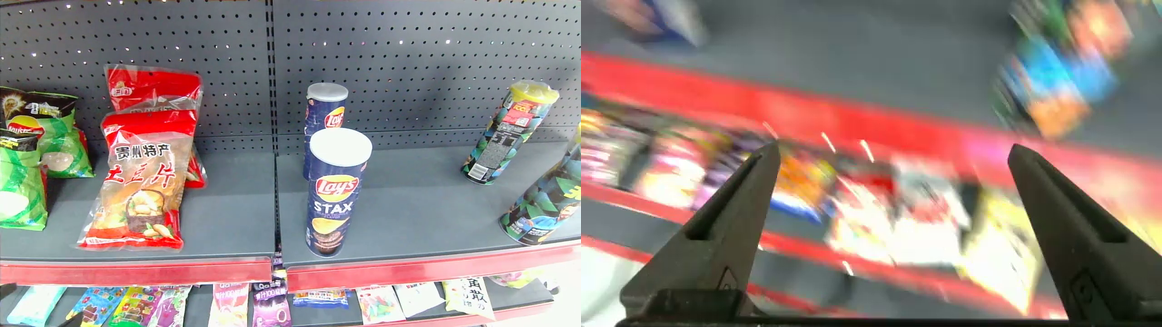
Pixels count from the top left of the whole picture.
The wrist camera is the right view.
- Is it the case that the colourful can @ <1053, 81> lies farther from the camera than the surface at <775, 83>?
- No.
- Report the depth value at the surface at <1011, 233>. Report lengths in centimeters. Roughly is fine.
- 63 cm.
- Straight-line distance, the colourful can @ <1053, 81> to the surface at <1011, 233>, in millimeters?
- 495 mm.
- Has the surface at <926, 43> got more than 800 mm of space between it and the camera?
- No.
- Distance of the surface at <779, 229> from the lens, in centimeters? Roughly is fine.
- 62 cm.
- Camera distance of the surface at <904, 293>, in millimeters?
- 938 mm.
